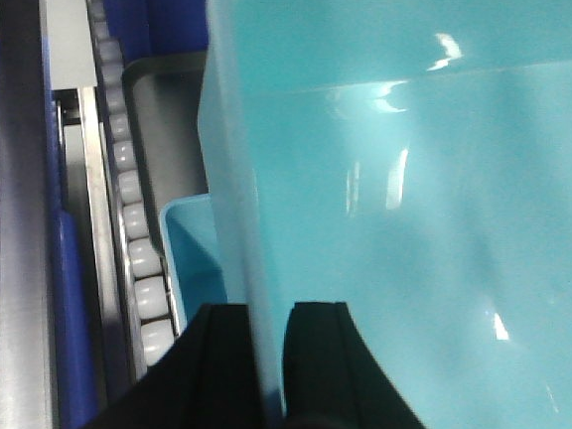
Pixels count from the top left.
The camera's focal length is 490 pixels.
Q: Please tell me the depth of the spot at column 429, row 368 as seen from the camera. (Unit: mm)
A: about 206mm
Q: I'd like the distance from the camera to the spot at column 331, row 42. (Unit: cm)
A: about 18cm
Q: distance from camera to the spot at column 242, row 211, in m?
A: about 0.11m
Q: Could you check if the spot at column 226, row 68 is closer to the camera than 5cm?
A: nope
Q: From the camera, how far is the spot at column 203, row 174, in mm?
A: about 471mm
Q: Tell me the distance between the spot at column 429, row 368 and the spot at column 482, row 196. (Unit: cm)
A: about 8cm
